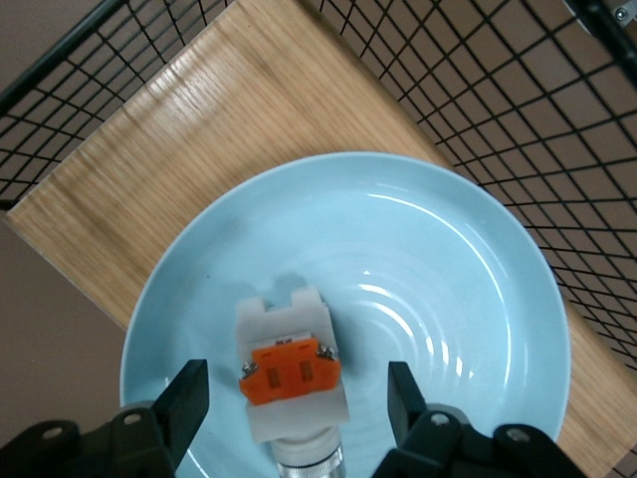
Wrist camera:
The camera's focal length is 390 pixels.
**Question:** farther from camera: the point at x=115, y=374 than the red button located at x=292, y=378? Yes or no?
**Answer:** yes

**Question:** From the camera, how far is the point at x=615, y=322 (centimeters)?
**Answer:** 17.1 centimeters

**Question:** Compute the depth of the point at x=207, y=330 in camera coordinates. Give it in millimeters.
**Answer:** 157 millimeters

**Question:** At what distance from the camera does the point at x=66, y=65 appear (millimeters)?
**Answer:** 124 millimeters

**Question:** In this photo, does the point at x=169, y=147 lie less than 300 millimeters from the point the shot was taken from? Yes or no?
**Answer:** yes

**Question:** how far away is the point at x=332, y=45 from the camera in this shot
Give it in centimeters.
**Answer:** 16.1 centimeters

